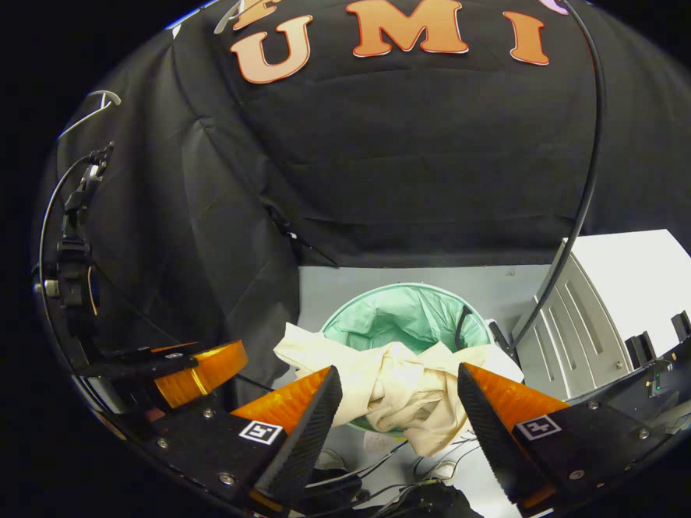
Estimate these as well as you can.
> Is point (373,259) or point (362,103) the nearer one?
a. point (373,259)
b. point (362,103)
b
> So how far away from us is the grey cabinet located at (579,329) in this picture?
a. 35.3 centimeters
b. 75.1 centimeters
a
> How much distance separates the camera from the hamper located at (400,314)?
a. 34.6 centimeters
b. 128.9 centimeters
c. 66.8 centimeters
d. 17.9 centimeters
c
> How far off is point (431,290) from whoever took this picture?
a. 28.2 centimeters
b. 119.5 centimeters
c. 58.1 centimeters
c
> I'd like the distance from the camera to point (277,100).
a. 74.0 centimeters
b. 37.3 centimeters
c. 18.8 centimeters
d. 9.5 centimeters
a
